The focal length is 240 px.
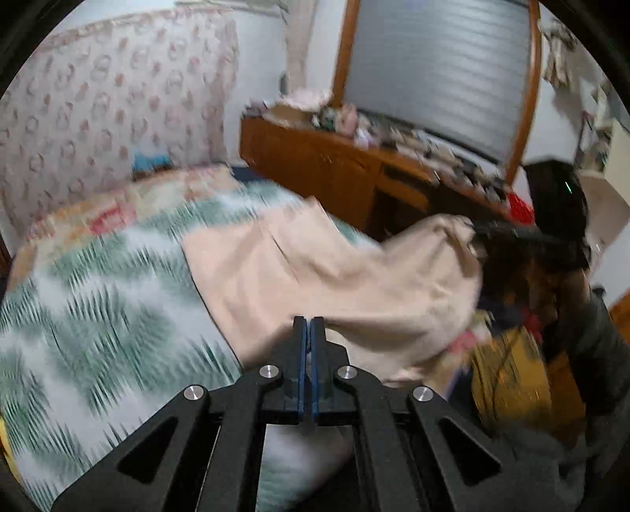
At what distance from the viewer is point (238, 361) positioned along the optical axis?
0.240 metres

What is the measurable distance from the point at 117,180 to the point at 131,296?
1894 mm

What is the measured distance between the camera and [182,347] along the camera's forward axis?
0.240m

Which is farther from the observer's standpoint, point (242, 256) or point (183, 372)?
point (242, 256)

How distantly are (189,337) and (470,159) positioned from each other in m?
1.741

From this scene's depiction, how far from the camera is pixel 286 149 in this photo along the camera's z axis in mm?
1704

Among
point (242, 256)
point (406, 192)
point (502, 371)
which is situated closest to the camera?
point (242, 256)

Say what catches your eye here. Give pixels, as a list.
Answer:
- palm-leaf sheet (99, 299)
- beige garment (335, 272)

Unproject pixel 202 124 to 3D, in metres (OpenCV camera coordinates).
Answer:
(-0.921, -1.209, 1.699)

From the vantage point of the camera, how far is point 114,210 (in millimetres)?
862

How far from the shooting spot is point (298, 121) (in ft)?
5.300

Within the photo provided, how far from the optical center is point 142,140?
4.657ft

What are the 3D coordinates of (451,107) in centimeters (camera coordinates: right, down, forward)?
(95.3, -104.9, 116.6)

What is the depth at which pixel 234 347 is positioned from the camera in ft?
0.801

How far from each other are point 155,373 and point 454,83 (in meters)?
1.949

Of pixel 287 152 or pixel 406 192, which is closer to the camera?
pixel 406 192

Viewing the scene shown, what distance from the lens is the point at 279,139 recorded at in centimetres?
171.8

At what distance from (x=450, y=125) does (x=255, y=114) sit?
63.15 inches
